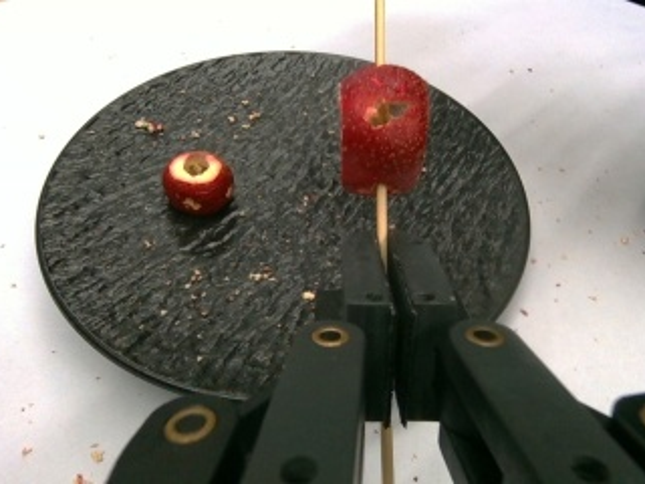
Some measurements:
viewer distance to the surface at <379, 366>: 0.076 m
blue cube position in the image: not visible
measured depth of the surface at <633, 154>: 0.254 m
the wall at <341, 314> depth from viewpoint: no wall visible
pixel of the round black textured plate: <152, 293>
